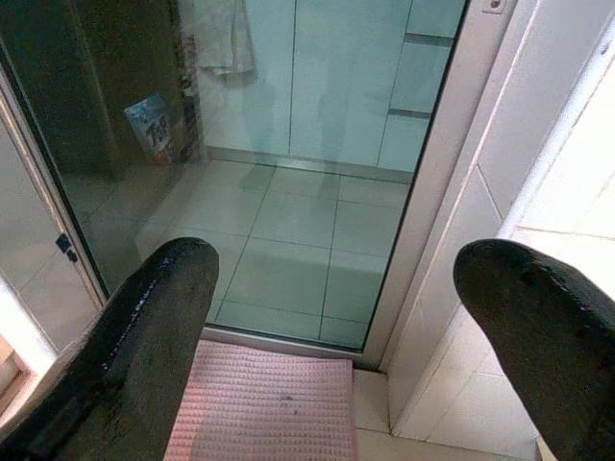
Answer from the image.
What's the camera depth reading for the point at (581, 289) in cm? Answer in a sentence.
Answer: The depth at the point at (581, 289) is 6.8cm.
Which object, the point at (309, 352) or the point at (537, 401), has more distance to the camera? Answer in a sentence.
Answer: Seen from the camera, of the point at (309, 352) and the point at (537, 401) the further one is the point at (309, 352).
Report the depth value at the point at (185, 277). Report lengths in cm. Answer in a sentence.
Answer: Looking through the camera, the point at (185, 277) is about 8.1cm away.
